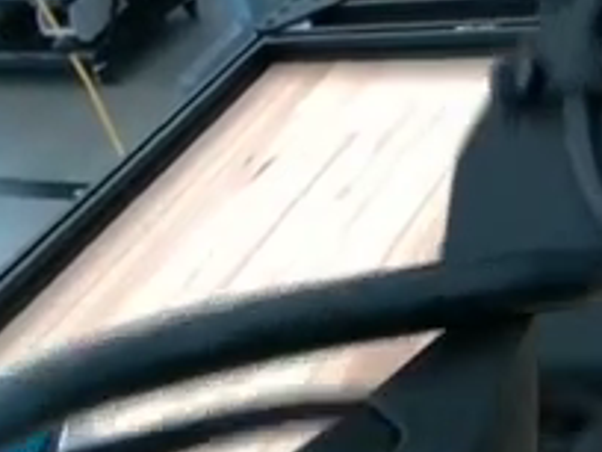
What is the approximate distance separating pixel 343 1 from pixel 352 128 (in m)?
0.178

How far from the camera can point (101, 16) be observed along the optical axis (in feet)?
10.538

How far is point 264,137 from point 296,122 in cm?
2.4

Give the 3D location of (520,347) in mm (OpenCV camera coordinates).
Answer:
(21, 12, 90)

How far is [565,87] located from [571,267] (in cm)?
10.6

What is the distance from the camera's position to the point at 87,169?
281.1 centimetres

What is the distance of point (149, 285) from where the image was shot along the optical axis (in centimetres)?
60.0

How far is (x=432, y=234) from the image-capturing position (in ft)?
1.730

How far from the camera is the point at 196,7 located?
3.481m

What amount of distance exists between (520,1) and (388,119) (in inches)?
5.45

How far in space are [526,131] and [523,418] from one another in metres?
0.115

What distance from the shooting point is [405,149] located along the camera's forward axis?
60.8cm

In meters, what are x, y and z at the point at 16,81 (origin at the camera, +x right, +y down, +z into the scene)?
(-0.926, -0.497, 3.542)

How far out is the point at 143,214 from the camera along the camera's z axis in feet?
2.193

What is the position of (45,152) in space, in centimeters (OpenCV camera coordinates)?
(-70.1, -21.8, 299.3)

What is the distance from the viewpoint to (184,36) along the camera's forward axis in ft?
10.843

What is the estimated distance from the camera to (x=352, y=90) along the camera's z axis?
0.697 metres
